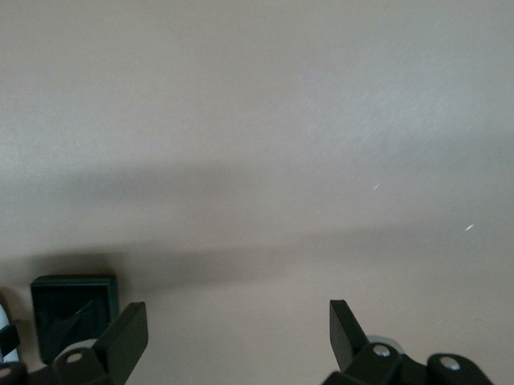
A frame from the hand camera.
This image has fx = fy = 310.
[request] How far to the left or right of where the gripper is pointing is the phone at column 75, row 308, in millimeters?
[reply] Left 155 millimeters.
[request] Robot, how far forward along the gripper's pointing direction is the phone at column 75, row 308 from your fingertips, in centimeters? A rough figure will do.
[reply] 11 centimeters.
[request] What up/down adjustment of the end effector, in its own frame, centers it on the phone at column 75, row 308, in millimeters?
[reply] Down 58 millimeters.
